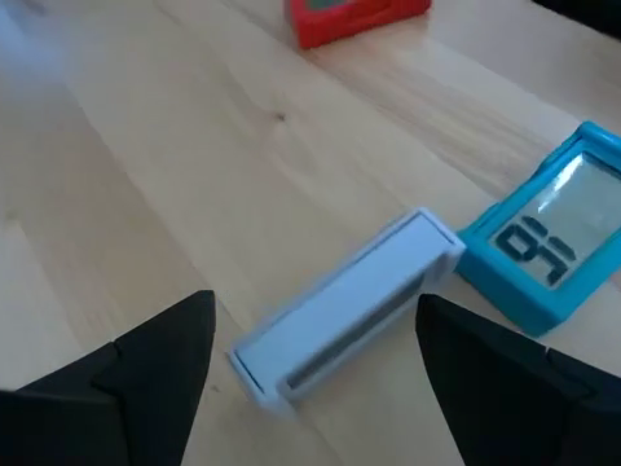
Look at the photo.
Tell me the distance from the camera to the white rectangle @ 349,311.
a) 0.100 m
b) 0.332 m
c) 0.182 m
d) 0.055 m
Answer: a
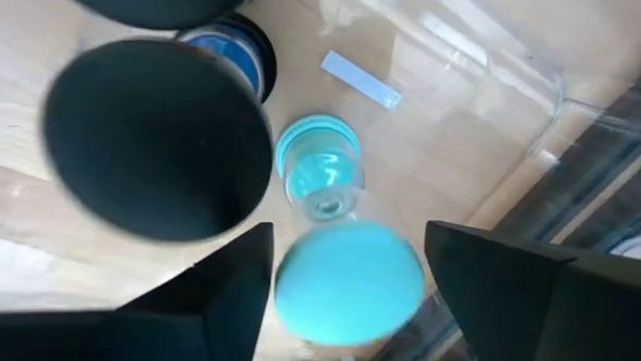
Tell me the distance from the camera to the black cap @ 154,137.
a) 0.133 m
b) 0.069 m
c) 0.254 m
d) 0.036 m
Answer: b
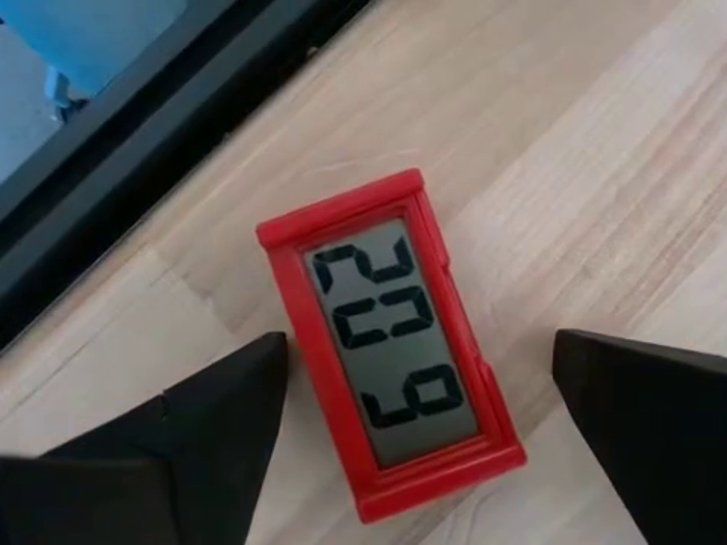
Tell me the distance from the camera to pixel 120,224.
a) 0.112 m
b) 0.339 m
c) 0.195 m
Answer: a
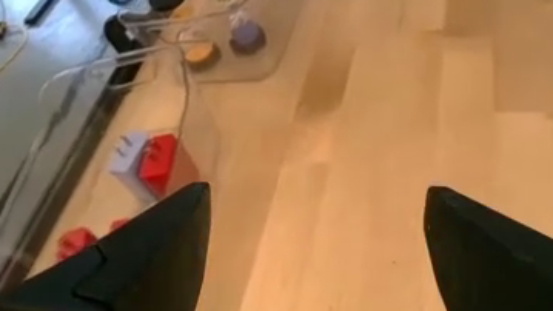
Tell me the distance from the camera to pixel 227,302.
a) 0.417 m
b) 0.239 m
Answer: a
